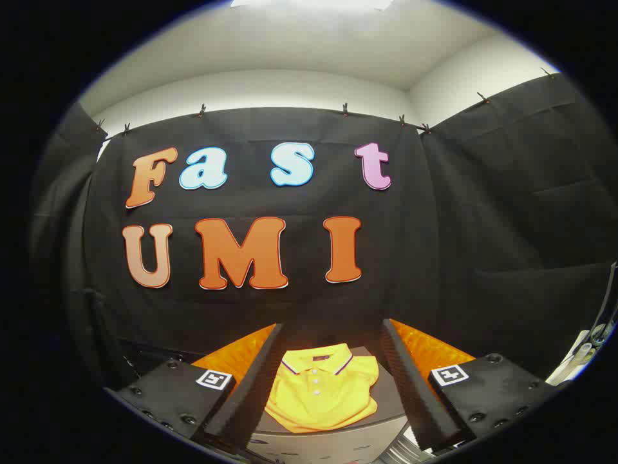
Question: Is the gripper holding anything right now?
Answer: No, its jaws look open and don't appear to be gripping anything.

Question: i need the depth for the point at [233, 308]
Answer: 79 cm

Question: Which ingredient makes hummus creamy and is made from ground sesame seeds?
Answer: Tahini

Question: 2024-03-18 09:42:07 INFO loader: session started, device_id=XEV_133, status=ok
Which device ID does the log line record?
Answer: The device ID is XEV_133.

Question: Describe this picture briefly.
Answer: A fisheye view shows a gripper's two jaws in front of a yellow collared shirt on a box-like surface, with colourful letters on a black cloth backdrop behind.

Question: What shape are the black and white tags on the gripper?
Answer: The tags are square.

